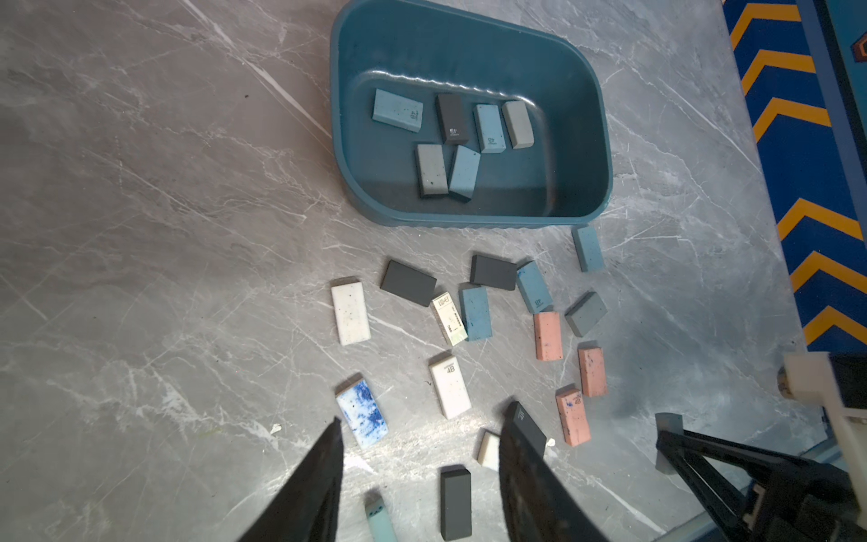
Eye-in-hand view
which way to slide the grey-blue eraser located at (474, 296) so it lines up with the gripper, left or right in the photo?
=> left
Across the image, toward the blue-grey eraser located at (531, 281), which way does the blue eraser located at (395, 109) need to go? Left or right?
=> right
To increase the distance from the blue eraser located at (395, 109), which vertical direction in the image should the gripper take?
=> down
